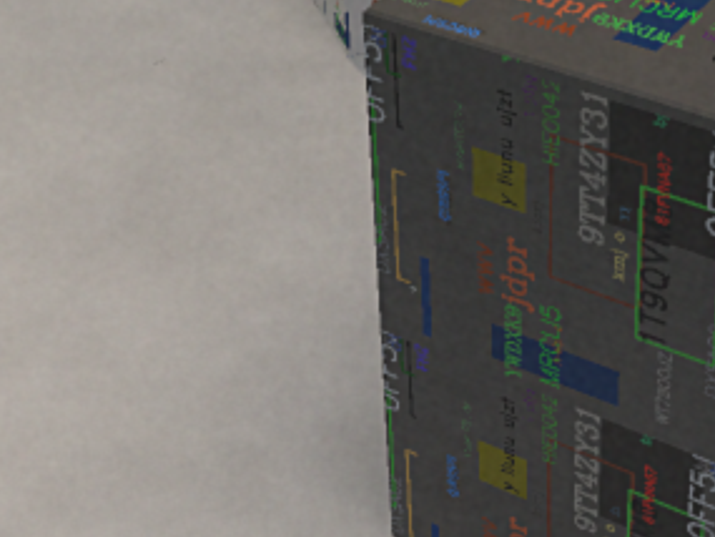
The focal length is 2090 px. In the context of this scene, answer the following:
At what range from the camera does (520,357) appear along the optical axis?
1.490 ft

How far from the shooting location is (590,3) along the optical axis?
42.2cm

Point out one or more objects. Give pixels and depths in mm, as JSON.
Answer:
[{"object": "box", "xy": [658, 262], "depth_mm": 415}]

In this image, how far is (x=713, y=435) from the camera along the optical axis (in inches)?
17.02

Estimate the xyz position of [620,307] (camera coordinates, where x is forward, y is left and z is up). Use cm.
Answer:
(42.8, -5.4, -0.8)

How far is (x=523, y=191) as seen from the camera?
42.7cm

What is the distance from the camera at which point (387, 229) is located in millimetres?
457

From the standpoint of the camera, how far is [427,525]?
50.6 cm

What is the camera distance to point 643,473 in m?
0.45

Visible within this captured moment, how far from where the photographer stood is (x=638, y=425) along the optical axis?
44.4 cm
